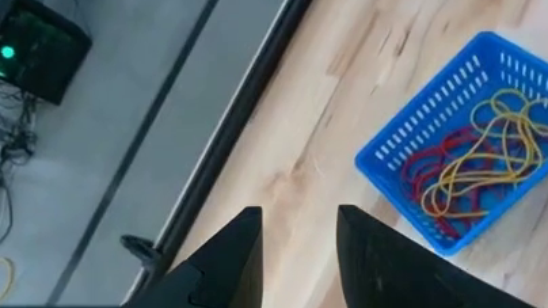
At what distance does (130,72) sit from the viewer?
232.0 centimetres

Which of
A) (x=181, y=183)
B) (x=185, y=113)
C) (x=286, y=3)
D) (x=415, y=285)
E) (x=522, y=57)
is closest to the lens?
(x=415, y=285)

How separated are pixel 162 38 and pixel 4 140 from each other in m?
1.40

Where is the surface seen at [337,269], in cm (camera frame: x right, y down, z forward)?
(5.9, 10.9, 41.9)

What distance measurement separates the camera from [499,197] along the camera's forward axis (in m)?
0.36

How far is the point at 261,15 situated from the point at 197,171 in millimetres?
1467

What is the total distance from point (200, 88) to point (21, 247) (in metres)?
1.40

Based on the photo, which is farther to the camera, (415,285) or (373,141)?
(373,141)

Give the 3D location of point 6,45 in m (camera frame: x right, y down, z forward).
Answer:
(-1.519, -0.616, 2.425)

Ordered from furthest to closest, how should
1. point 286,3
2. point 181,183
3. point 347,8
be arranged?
point 181,183 > point 286,3 > point 347,8

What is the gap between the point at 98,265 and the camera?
6.409 ft

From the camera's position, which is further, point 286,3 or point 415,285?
point 286,3

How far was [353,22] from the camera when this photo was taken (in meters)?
0.51

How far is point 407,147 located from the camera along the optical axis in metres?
0.40

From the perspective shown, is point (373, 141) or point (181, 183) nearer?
point (373, 141)

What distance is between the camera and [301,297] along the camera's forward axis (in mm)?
428

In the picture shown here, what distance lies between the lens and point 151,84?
2.18 metres

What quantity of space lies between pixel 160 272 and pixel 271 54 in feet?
0.98

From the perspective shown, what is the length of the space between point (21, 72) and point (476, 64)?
2.73 meters

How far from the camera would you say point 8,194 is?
2.66m

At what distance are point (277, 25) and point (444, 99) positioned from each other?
25.0 cm

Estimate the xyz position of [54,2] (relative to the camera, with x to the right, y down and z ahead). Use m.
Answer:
(-1.486, -1.031, 2.910)

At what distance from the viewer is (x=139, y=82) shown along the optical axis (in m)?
2.24
